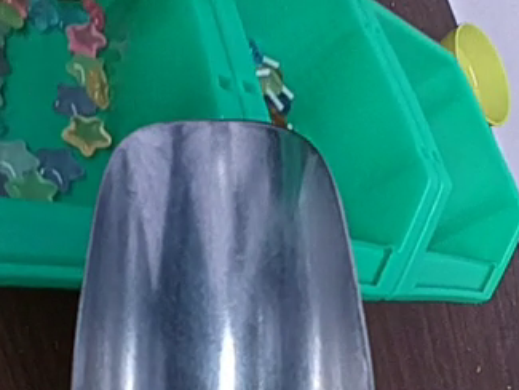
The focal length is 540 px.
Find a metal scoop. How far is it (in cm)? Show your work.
Pixel: (222, 378)
Edges: (72, 388), (372, 388)
Size in the image = 372 − 72 = 300 px
Real size ≈ 5.6 cm
Depth = focal length × real size ÷ size in the image = 540 × 5.6 ÷ 300 = 10.1 cm
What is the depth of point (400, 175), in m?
0.26
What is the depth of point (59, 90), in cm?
24.0
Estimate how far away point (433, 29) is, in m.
0.53
